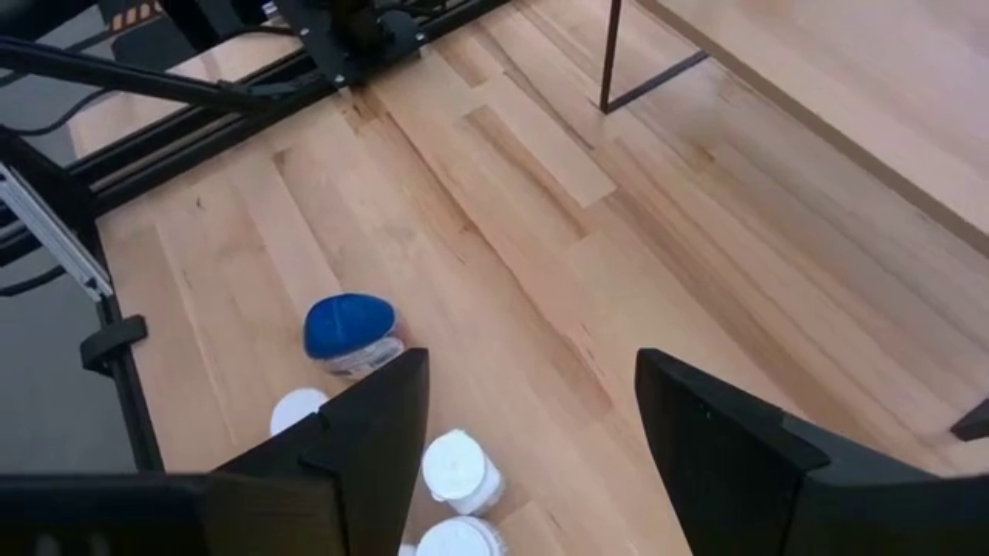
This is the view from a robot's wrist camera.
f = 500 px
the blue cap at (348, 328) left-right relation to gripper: Left
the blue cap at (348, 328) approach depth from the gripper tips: 0.220 m
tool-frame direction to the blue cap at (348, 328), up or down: Down
